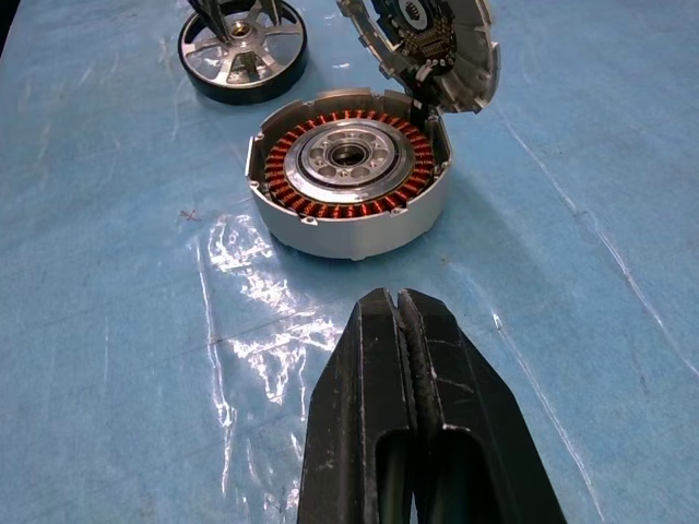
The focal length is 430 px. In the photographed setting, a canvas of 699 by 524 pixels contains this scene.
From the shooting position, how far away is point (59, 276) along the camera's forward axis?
197 mm

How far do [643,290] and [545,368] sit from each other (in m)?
0.057

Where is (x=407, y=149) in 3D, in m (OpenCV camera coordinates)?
(0.029, -0.052, 0.195)

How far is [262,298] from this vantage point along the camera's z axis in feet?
0.600

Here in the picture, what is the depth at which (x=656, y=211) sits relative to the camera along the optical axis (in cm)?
19.6

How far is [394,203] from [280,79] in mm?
143

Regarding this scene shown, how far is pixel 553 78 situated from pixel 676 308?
16.6 centimetres

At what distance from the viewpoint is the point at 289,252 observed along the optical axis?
0.197 meters

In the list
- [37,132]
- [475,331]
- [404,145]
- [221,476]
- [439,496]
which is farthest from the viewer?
[37,132]

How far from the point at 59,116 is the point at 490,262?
285 millimetres

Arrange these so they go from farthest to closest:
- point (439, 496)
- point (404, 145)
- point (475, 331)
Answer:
point (404, 145)
point (475, 331)
point (439, 496)

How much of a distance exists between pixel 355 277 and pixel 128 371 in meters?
0.097

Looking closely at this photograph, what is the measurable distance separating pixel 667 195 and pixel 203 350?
220 mm

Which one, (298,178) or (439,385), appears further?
(298,178)

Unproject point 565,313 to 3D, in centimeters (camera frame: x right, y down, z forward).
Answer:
(8.6, 1.9, 16.8)

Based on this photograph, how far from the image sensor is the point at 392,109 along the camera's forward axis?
8.49 inches

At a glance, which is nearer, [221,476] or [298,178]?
[221,476]

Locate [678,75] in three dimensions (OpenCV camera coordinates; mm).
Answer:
(201, -114, 257)

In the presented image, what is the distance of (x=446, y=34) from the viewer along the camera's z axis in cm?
16.0

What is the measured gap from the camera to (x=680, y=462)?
5.34 inches

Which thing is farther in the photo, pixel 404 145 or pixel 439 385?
pixel 404 145

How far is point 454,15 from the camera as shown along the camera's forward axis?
149 millimetres

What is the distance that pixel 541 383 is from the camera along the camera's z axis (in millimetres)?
153
